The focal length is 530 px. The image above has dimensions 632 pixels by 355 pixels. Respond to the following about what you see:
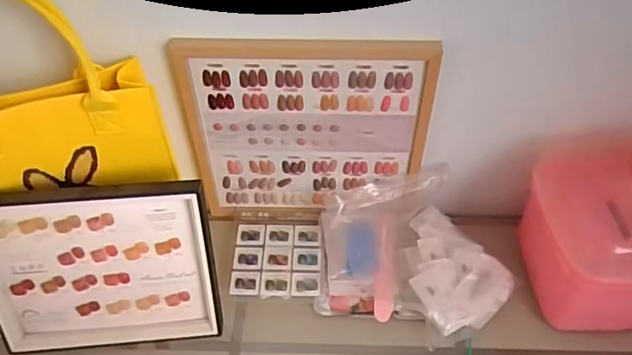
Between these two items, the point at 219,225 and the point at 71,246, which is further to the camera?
the point at 219,225

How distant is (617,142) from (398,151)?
1.123 feet

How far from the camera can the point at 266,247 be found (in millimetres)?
793

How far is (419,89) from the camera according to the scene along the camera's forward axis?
66.5 cm

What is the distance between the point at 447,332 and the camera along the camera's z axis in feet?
2.238

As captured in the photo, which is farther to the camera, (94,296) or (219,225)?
(219,225)

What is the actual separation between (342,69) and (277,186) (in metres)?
0.235

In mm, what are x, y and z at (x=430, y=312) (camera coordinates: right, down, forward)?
(150, 176, 691)

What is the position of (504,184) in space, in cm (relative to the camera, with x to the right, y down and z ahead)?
(30.8, 1.2, 86.7)

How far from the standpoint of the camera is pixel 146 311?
2.267 feet

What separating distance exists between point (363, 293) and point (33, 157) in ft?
1.490

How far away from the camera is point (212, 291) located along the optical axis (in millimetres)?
677

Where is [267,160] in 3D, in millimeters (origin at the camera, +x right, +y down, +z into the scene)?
(-70, -25, 765)

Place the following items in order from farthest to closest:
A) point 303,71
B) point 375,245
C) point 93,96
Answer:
point 375,245 → point 303,71 → point 93,96

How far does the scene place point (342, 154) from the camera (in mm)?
759

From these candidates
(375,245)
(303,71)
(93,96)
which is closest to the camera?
(93,96)

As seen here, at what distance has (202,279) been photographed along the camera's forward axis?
66.9 cm

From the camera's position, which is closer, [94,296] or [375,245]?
[94,296]

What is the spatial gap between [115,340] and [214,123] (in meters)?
0.320

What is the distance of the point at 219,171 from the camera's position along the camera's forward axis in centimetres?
78.2

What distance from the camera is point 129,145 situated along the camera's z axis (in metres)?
0.637

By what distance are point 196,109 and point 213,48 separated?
0.321 ft

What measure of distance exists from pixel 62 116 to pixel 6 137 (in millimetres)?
63
